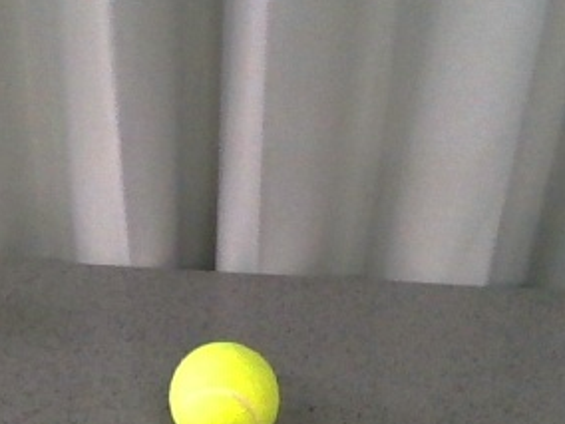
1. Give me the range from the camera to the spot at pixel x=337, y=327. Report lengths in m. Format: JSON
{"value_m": 0.630}
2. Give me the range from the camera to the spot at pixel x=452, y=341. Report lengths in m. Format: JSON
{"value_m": 0.622}
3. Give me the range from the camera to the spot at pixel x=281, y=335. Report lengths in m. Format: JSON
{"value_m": 0.613}
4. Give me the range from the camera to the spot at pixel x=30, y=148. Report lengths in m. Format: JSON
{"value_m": 0.669}
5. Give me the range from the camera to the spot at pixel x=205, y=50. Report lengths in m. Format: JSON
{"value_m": 0.631}
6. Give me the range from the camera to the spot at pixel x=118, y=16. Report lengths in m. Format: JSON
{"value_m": 0.577}
